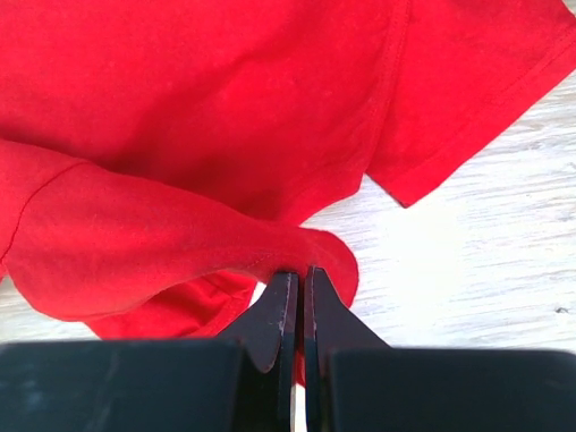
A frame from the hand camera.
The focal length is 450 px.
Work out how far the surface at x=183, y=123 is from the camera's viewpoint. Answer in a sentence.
From the lens, the surface at x=183, y=123 is about 28.8 centimetres away.

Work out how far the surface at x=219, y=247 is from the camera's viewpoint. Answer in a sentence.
From the lens, the surface at x=219, y=247 is about 18.9 centimetres away.

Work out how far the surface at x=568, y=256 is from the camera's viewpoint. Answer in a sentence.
From the lens, the surface at x=568, y=256 is about 29.5 centimetres away.

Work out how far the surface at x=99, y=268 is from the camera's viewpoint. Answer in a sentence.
From the lens, the surface at x=99, y=268 is about 22.8 centimetres away.

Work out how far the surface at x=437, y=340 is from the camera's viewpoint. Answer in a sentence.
From the lens, the surface at x=437, y=340 is about 30.6 centimetres away.

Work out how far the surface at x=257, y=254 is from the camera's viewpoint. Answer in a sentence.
From the lens, the surface at x=257, y=254 is about 16.5 centimetres away.

